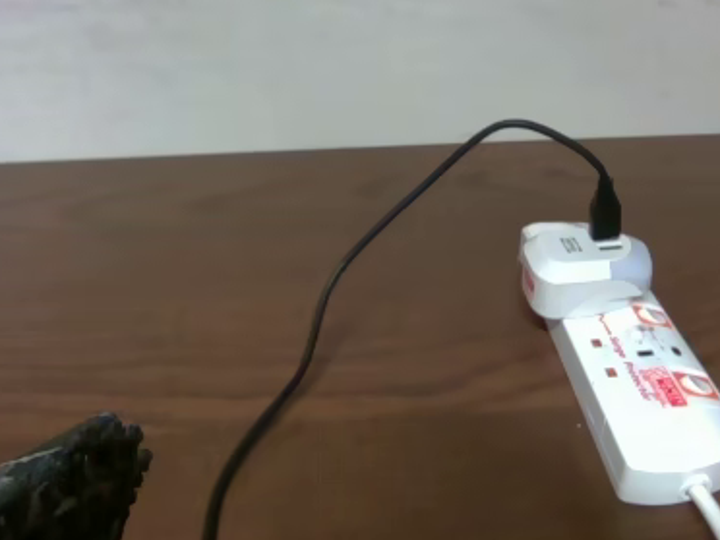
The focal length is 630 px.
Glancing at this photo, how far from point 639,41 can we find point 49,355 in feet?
1.781

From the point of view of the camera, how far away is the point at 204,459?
31.5 cm

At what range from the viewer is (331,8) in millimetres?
549

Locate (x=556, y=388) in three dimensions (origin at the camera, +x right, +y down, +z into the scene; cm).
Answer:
(10.7, 6.4, 33.3)

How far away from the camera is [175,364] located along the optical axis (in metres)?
0.375

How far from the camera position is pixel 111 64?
580 mm

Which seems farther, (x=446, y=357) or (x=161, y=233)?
(x=161, y=233)

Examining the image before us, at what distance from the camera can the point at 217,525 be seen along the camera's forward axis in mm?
285

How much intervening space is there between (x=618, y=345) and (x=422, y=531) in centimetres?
13.8

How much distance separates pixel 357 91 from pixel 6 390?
0.373 metres

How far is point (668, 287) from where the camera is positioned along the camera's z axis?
0.398m

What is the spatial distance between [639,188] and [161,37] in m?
0.439

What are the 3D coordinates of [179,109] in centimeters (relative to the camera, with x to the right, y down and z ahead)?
(-16.7, -15.0, 60.2)

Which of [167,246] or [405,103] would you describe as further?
[405,103]

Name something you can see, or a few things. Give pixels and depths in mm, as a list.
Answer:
- socket (651, 378): 296 mm
- pale wall (364, 14): 551 mm

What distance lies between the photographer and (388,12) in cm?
54.9

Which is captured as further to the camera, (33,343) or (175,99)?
(175,99)

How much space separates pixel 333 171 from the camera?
58.1cm
